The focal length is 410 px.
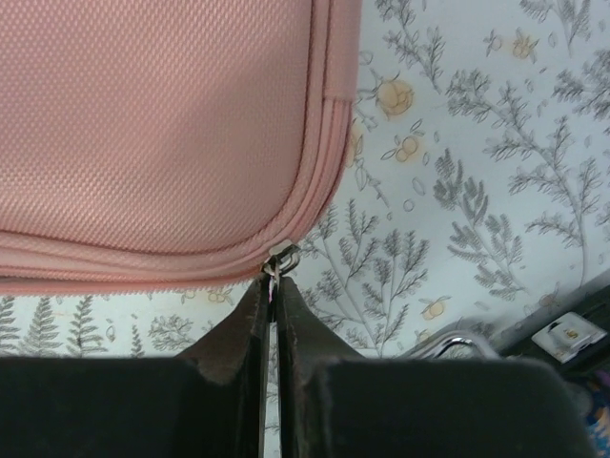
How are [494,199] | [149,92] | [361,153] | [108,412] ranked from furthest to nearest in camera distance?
[494,199], [361,153], [149,92], [108,412]

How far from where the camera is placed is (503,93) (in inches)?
8.71

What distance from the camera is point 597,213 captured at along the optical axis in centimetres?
25.6

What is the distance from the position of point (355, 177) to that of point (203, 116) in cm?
12.7

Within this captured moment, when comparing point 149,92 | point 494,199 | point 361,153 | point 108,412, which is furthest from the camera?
point 494,199

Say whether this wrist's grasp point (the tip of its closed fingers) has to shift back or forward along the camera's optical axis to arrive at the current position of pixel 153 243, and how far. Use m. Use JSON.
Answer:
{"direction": "back", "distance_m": 0.039}

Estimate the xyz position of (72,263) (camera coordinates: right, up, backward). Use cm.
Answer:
(-6.6, -1.0, -11.1)

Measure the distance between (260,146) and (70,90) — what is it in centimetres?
4.9

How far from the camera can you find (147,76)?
0.098 meters

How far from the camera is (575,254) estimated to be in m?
0.263

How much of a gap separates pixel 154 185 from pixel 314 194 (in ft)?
0.141

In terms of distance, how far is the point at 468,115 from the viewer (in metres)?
0.221

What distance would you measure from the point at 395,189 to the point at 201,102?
14.4 centimetres

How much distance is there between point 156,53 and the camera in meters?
0.097

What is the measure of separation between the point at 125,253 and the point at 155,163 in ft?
0.090

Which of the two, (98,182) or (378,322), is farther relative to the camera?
(378,322)

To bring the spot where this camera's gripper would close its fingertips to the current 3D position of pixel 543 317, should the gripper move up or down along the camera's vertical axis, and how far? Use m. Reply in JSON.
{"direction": "down", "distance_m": 0.036}

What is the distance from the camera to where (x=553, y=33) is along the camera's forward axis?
217 mm

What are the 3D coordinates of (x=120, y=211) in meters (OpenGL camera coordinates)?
(-0.049, 0.005, -0.105)

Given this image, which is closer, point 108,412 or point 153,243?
point 108,412

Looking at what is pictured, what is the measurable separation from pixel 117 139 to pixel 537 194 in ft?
0.751

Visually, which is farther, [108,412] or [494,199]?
[494,199]

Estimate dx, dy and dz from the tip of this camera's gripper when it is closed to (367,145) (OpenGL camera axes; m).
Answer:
(0.043, 0.063, -0.066)

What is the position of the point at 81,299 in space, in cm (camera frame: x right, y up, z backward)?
(-11.7, -3.7, -20.7)

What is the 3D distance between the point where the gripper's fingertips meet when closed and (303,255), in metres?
0.078

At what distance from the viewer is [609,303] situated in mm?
253

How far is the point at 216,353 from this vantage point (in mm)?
78
